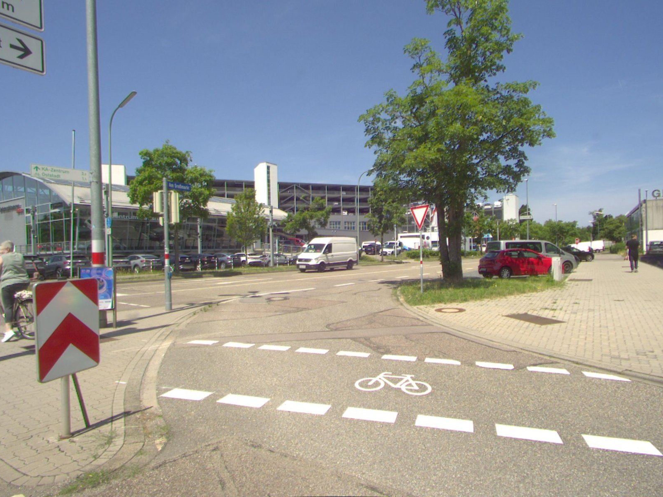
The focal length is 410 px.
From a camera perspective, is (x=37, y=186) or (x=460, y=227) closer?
(x=460, y=227)

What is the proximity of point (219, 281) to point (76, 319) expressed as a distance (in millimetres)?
19347

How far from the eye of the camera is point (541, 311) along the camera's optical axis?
32.0 ft

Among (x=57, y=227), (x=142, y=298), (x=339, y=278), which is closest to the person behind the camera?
(x=142, y=298)

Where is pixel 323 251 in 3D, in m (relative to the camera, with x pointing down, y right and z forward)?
(0.22, -0.57, 30.30)

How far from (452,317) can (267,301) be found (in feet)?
19.3

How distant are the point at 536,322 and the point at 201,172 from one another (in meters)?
21.1

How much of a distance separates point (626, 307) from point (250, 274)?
21995mm

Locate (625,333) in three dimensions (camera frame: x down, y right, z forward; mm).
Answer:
(1490, 5389, 7358)

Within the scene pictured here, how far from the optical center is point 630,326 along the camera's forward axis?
783cm

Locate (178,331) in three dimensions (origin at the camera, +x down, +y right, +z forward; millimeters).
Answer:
(1627, -3092, 8258)

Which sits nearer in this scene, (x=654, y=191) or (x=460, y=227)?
(x=460, y=227)

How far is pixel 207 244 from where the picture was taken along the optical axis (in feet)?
176

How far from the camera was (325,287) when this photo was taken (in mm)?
18005

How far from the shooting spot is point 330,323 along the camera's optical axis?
908 centimetres

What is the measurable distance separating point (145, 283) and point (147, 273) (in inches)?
308

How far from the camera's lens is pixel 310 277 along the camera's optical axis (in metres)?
24.6

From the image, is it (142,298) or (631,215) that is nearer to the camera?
(142,298)

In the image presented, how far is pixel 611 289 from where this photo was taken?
1364cm

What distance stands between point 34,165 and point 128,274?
21174 millimetres

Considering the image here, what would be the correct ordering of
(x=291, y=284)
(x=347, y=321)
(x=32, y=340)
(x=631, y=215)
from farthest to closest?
(x=631, y=215) → (x=291, y=284) → (x=347, y=321) → (x=32, y=340)

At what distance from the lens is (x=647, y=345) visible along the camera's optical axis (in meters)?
6.51

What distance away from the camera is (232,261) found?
37748 mm
